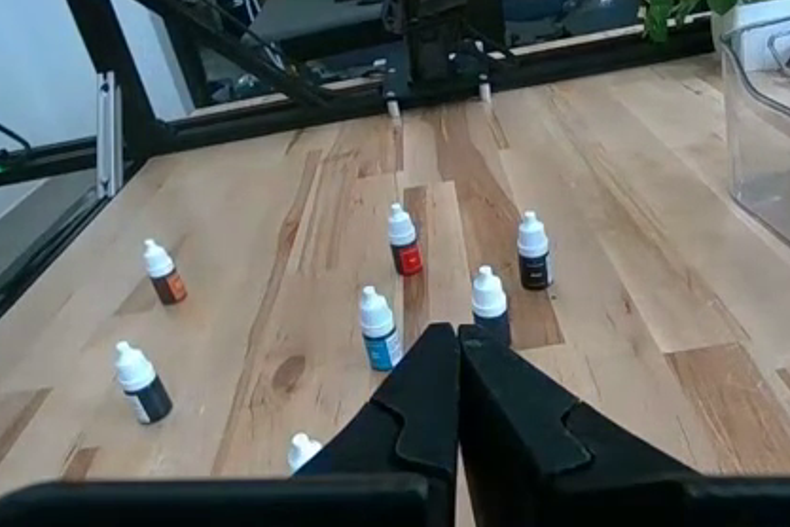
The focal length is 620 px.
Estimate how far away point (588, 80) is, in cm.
69.4
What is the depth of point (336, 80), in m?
0.831
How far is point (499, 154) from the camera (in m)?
0.566
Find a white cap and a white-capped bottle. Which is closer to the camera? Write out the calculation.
White cap: pixel (487, 287), depth ≈ 32.0 cm
White-capped bottle: pixel (533, 237), depth ≈ 36.1 cm
Depths: 32.0 < 36.1
Closer: white cap
